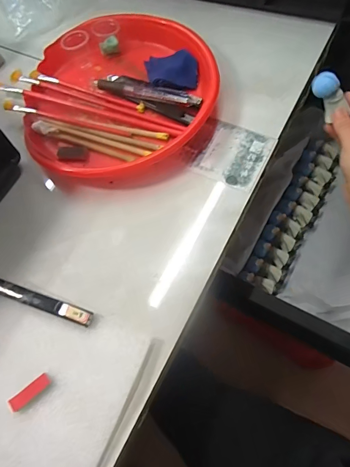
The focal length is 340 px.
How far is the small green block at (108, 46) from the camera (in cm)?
46.6
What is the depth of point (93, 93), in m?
0.425
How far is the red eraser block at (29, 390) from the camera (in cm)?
29.8
